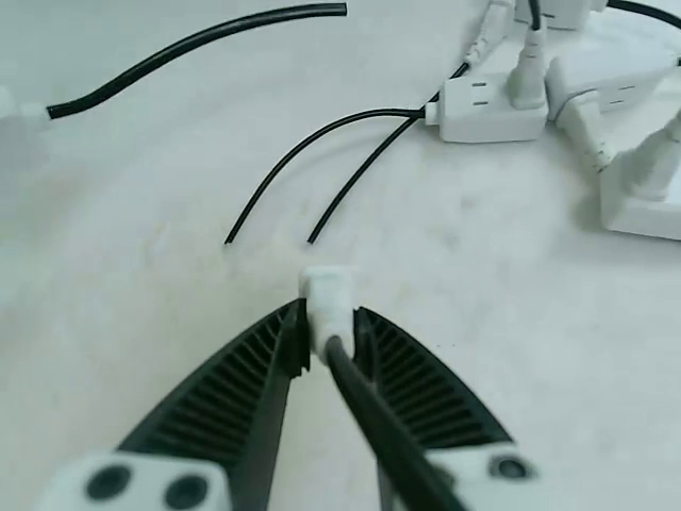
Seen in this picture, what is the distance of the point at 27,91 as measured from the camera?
32.8cm

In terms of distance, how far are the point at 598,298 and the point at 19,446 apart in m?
0.262

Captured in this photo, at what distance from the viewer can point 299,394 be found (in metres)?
0.203

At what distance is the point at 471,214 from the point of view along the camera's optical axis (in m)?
0.226

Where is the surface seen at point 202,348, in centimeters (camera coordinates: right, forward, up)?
(-6.8, 22.1, -4.3)

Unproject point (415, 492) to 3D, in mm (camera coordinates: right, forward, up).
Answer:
(9, 70, -34)

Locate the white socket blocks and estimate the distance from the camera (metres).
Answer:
(487, 111), 0.236 metres

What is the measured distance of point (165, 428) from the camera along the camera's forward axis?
0.277 ft

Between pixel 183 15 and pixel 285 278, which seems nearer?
pixel 285 278

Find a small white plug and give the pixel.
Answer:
(326,296)

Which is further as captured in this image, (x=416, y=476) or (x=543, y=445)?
(x=543, y=445)

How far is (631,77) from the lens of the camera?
0.219 m

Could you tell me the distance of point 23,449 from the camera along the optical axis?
21.5 cm

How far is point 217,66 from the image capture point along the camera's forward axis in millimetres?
303

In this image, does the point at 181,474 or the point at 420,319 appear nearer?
the point at 181,474

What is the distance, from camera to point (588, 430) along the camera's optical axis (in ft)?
0.587

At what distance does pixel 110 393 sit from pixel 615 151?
0.847 ft

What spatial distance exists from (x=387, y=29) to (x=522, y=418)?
23.0cm
